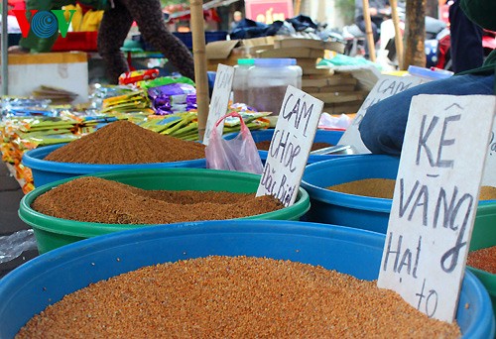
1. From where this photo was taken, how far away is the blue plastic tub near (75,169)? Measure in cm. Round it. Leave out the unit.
224
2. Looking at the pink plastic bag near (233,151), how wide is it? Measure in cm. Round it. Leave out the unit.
14
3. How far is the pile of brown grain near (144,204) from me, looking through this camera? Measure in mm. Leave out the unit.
1934
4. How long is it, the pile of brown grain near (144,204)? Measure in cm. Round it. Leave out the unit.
51
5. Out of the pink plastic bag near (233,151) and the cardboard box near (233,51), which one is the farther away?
cardboard box
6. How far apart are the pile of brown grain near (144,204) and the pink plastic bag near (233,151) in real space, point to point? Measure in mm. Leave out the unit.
400
